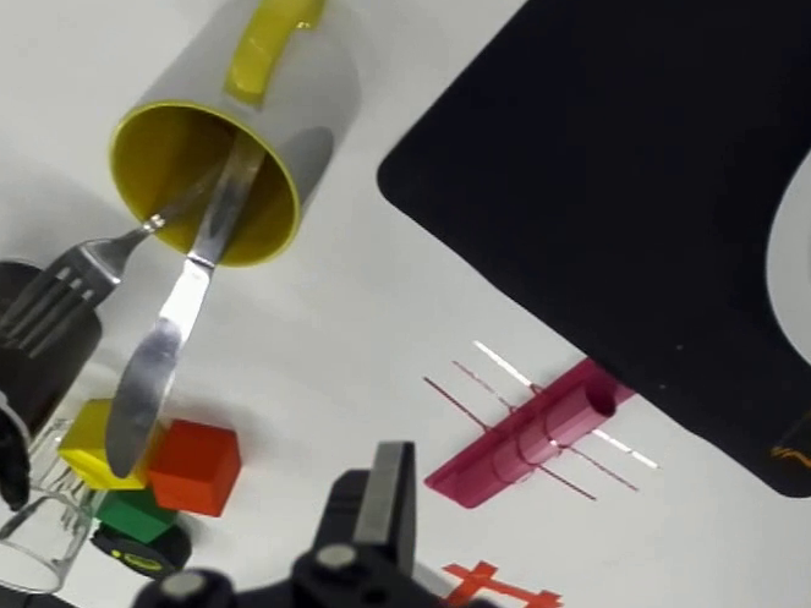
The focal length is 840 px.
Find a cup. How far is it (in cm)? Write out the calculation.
Pixel: (257, 81)
Opposite edges: (171, 64), (333, 149)
Span in pixels = √((333 - 171)² + (149 - 64)²) = 183 px
Physical span ≈ 7.4 cm
Depth = focal length × physical span / span in pixels = 840 × 7.4 / 183 = 34.0 cm
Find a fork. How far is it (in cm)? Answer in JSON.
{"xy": [39, 319], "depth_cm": 52.9}
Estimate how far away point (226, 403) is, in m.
0.615
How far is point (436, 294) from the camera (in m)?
0.500
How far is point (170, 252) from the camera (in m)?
0.513
